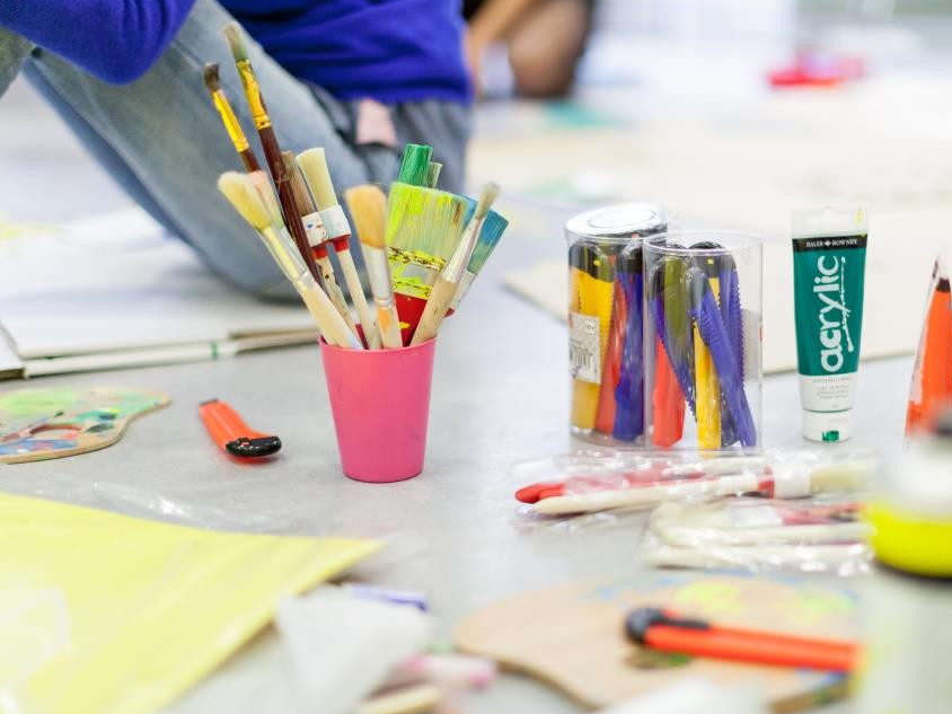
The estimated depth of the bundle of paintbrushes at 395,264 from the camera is 131 cm.
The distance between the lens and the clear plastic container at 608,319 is 135 cm.
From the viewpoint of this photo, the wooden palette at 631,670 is 104 cm away.
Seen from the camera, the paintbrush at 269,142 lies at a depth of 128 cm.
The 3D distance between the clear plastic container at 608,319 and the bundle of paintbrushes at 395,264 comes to 15 cm.
